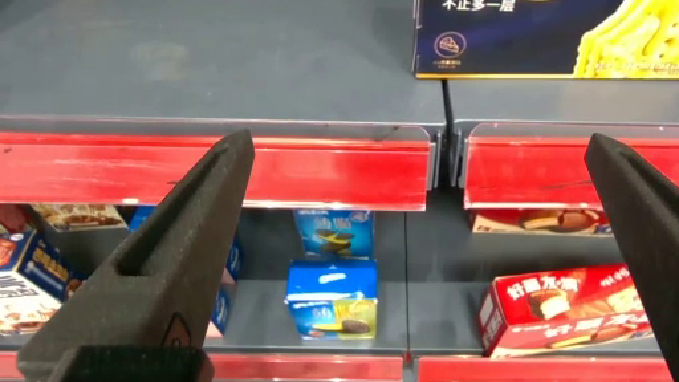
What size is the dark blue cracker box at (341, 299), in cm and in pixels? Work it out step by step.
Real size ~ 9.3 cm
Opposite edges: (285, 299), (377, 299)
Size in pixels = 377 - 285 = 92 px
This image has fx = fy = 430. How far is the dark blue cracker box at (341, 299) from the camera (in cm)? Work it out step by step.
Distance = focal length * real size / size in pixels = 430 * 9.3 / 92 = 43.5 cm
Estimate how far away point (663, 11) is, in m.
0.212
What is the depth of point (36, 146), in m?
0.219
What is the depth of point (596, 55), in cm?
23.2
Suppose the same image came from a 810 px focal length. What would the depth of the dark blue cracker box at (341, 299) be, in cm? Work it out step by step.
Distance = focal length * real size / size in pixels = 810 * 9.3 / 92 = 81.9 cm
